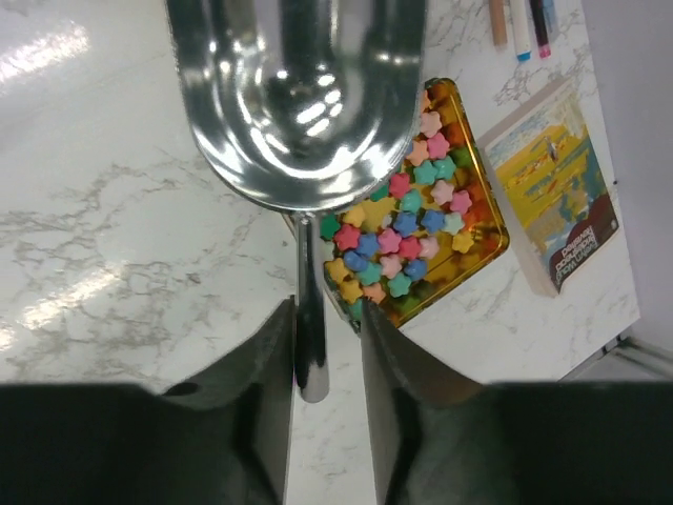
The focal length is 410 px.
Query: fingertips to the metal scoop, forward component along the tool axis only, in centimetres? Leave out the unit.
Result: 4.2
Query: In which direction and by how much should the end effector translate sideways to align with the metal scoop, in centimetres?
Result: left 0.9
